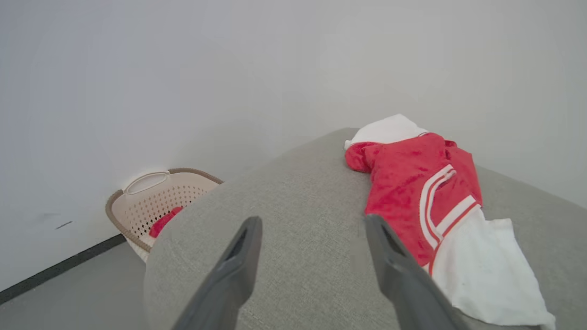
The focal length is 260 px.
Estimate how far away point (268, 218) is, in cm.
29.7
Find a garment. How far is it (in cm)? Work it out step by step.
Pixel: (425, 193)
Opposite edges: (363, 127), (555, 327)
Apparent size = sqrt((555 - 363)^2 + (327 - 127)^2) = 277 px
Actual size ≈ 35.1 cm
Distance = focal length * actual size / apparent size = 260 * 35.1 / 277 = 32.9 cm
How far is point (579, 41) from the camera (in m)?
0.451
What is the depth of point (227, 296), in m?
0.071
